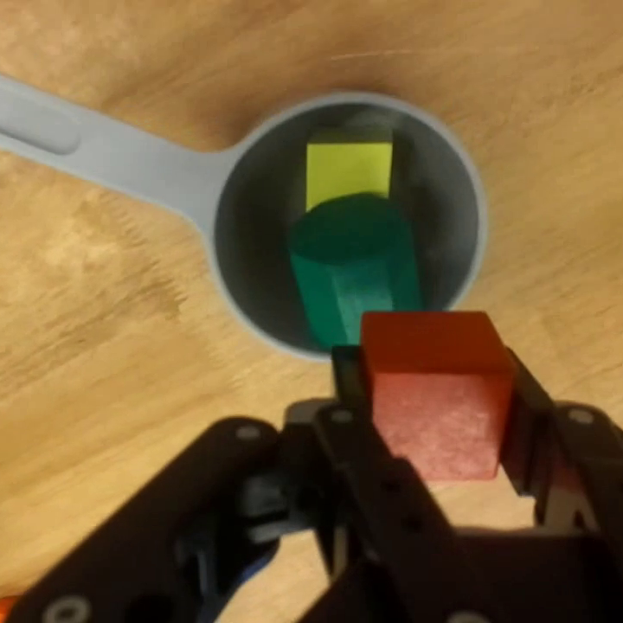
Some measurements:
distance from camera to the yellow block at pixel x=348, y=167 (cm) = 20.4
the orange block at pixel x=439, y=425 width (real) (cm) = 3.3
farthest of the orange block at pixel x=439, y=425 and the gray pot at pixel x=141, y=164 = gray pot
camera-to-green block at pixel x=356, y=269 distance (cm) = 18.5
